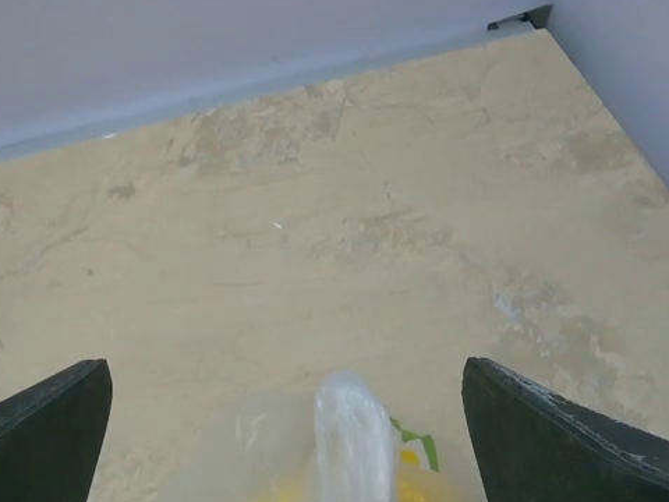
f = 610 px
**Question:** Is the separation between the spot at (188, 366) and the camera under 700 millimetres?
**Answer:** Yes.

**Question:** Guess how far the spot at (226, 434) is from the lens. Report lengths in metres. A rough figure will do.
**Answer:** About 0.37 metres.

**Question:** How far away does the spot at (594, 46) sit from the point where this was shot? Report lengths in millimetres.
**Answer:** About 547 millimetres.

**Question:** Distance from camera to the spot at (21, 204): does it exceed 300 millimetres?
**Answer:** Yes.

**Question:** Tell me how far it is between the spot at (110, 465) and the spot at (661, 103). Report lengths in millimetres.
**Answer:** About 475 millimetres.

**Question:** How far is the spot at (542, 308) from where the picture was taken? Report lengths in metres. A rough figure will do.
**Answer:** About 0.41 metres.

